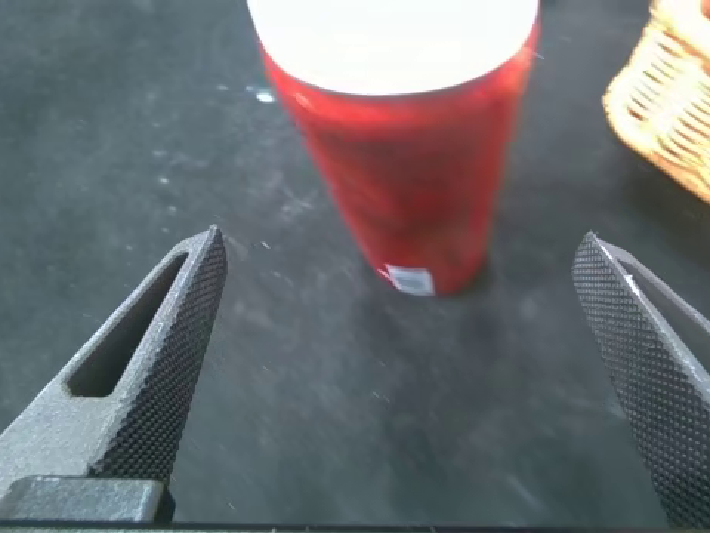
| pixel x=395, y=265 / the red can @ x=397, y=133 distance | 9.1 centimeters |
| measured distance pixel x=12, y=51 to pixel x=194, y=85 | 14.8 centimeters |
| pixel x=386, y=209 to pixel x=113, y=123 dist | 23.4 centimeters |
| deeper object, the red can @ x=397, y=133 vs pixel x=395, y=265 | pixel x=395, y=265 |
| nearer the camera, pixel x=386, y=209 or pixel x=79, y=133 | pixel x=386, y=209 |
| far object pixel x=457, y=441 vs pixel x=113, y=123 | pixel x=113, y=123 |
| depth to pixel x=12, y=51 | 32.7 centimeters |
